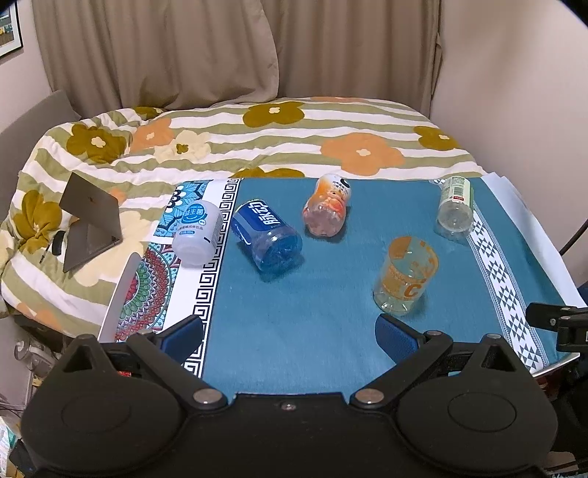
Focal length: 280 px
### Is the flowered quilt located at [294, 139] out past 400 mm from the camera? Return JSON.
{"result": true}

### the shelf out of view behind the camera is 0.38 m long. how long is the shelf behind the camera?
0.38 m

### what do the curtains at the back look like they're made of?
they look like they're made of fabric.

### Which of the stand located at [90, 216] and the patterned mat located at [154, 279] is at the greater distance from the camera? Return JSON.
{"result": "stand"}

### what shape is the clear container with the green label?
it's roughly a cylinder.

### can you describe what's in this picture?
a black gripper with blue pads is over a table holding several cups and glasses, with a flowery striped bedspread and curtains behind it.

